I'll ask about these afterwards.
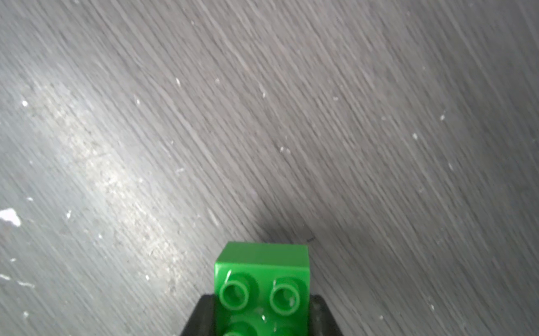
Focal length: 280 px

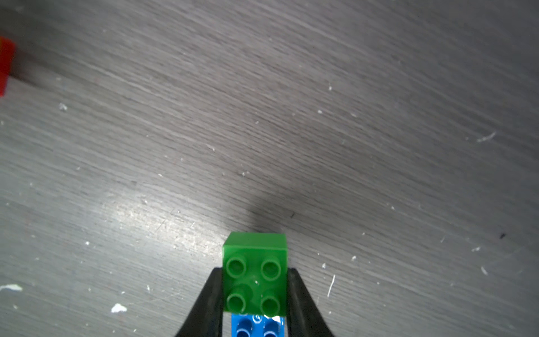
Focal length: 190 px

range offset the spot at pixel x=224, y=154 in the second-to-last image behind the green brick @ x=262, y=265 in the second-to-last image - 3.4 centimetres
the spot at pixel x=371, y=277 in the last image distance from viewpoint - 13.2 centimetres
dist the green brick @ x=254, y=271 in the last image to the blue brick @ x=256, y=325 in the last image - 2.9 centimetres
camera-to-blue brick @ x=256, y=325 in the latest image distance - 9.5 centimetres
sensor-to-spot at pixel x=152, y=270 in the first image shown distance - 13.4 centimetres
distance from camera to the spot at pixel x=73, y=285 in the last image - 13.2 centimetres
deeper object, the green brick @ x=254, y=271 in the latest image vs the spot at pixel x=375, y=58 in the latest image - The spot at pixel x=375, y=58 in the latest image
